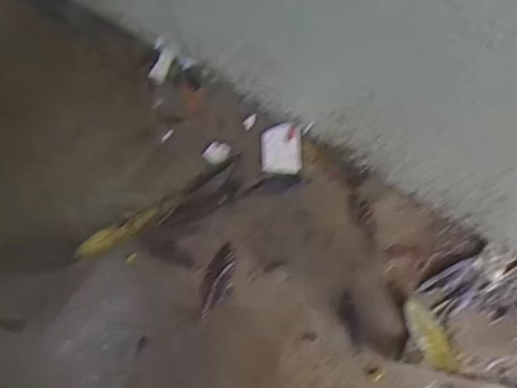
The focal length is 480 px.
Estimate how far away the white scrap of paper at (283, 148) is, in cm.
73.7
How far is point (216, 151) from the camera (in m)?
0.747
